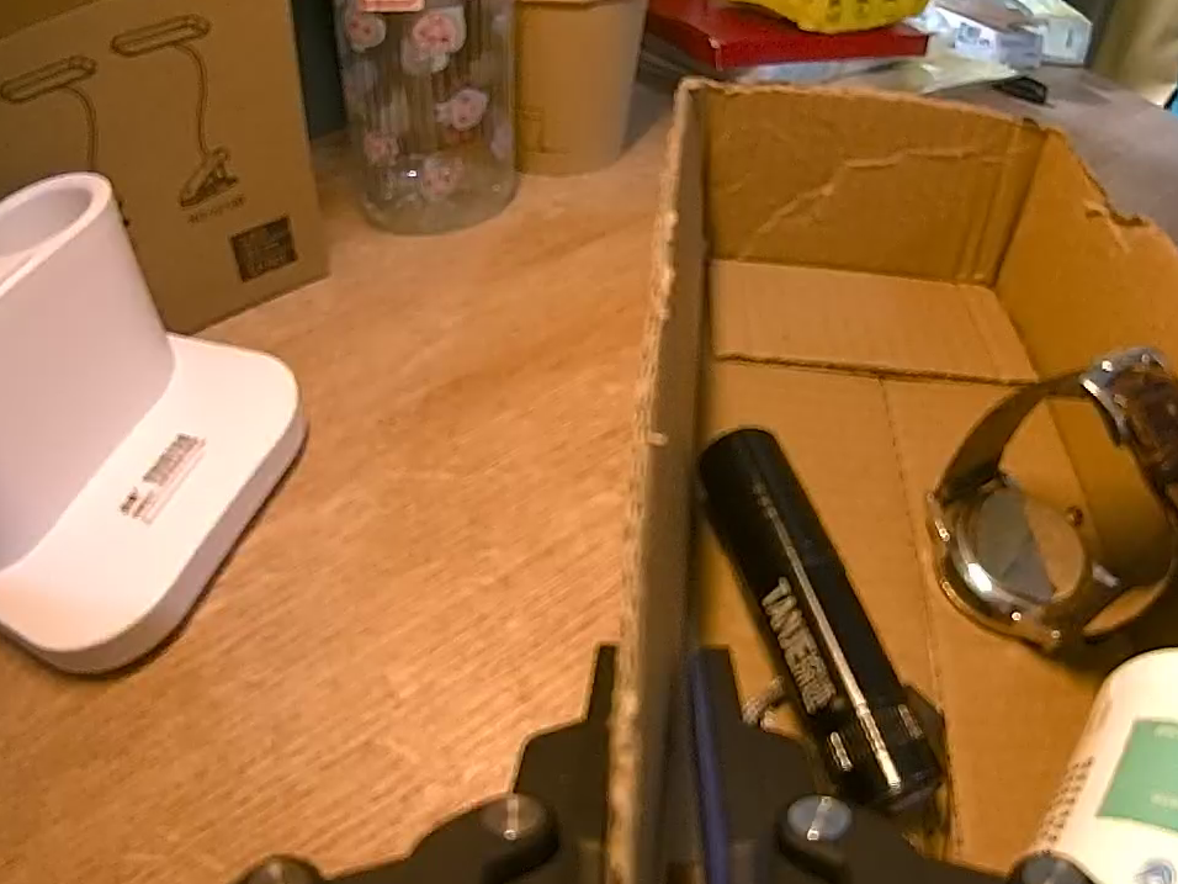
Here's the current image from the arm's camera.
Q: Which direction on screen, down or up, brings the black flashlight at 815,613 to the torn cardboard box at 907,268?
(A) down
(B) up
A: (B) up
Q: In this wrist-camera image, is the torn cardboard box at 907,268 farther from the camera than the black flashlight at 815,613 or closer to it?
(A) closer
(B) farther
A: (B) farther
Q: Horizontal direction for moving the black flashlight at 815,613 to the wristwatch at 1080,514? (left/right)
(A) left
(B) right
A: (B) right
Q: Looking at the gripper camera image, is the black flashlight at 815,613 narrower than 4 cm?
(A) No
(B) Yes
A: (B) Yes
Q: Looking at the picture, is the wristwatch at 1080,514 down or up from the torn cardboard box at 907,268? Just say which.
(A) up
(B) down
A: (B) down
Q: Which lateral direction should the torn cardboard box at 907,268 be displaced in so that it is horizontally centred in the frame, the camera remaining stationary?
(A) right
(B) left
A: (B) left
